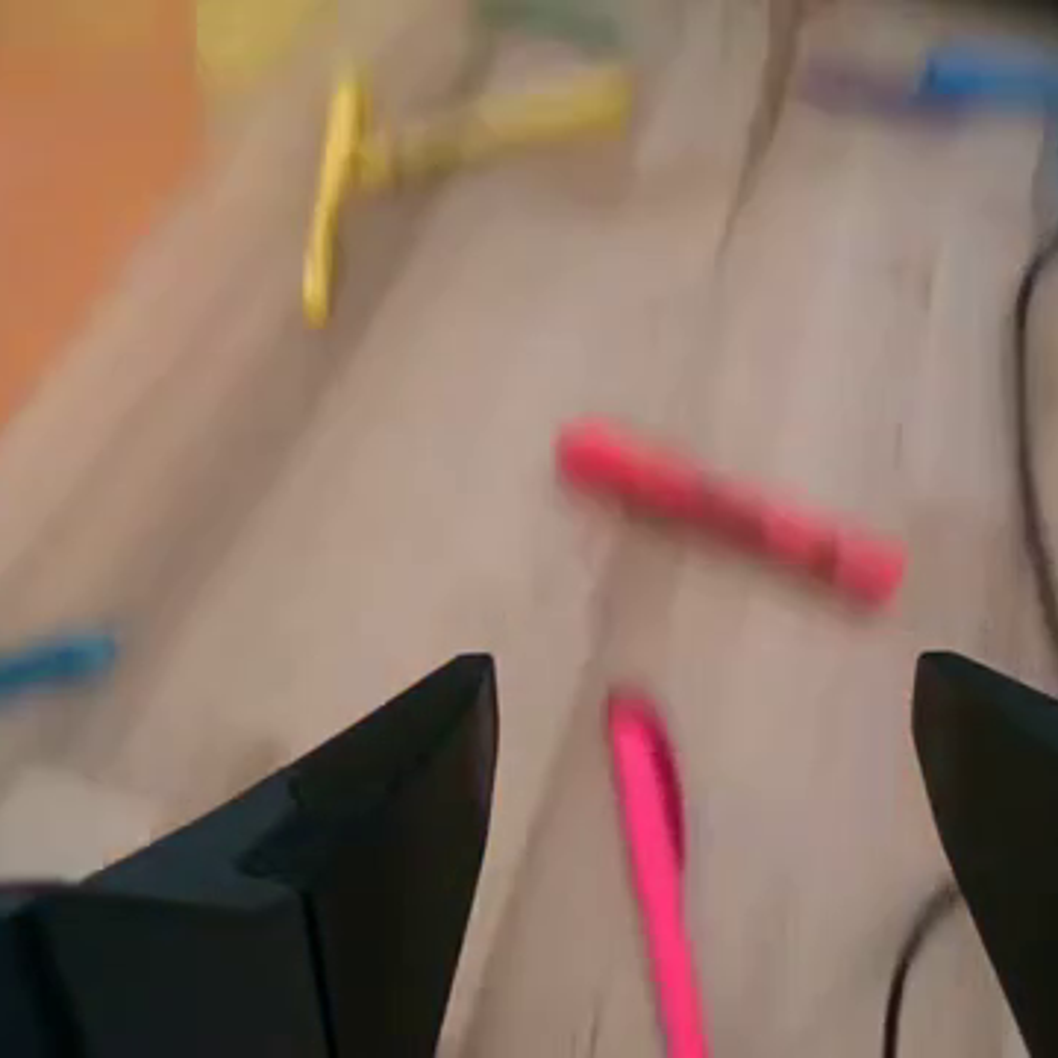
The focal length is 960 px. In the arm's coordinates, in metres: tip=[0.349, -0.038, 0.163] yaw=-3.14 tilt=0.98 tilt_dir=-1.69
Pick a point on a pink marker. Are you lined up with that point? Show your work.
Pink marker: at (650, 865)
Going straight down, the gripper lands at: (549, 986)
Offset right in the image ≈ 0.026 m
Offset up in the image ≈ 0.030 m
Image right, in the arm's axes = (cos(yaw), sin(yaw)) = (cos(-3.14), sin(-3.14)) = (-1.000, -0.002)
Image up, in the arm's axes = (-sin(yaw), cos(yaw)) = (0.002, -1.000)
Move = offset right × image right + offset up × image up = 0.026 × (-1.000, -0.002) + 0.030 × (0.002, -1.000) = (-0.026, -0.030) m
New position = tip + move = (0.349, -0.038) + (-0.026, -0.030) = (0.323, -0.068) m
Distance to move = √((-0.026)² + (-0.030)²) = 0.040 m
Lined up (within 0.02 m)? 0.040 ≥ 0.02, so no
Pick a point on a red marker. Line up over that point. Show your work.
Red marker: at (727, 512)
Going straight down, the gripper lands at: (549, 986)
Offset right in the image ≈ 0.049 m
Offset up in the image ≈ 0.142 m
Image right, in the arm's axes = (cos(yaw), sin(yaw)) = (cos(-3.14), sin(-3.14)) = (-1.000, -0.002)
Image up, in the arm's axes = (-sin(yaw), cos(yaw)) = (0.002, -1.000)
Move = offset right × image right + offset up × image up = 0.049 × (-1.000, -0.002) + 0.142 × (0.002, -1.000) = (-0.049, -0.142) m
New position = tip + move = (0.349, -0.038) + (-0.049, -0.142) = (0.300, -0.180) m
Distance to move = √((-0.049)² + (-0.142)²) = 0.150 m
Lined up before the move (within 0.02 m)? 0.150 ≥ 0.02, so no
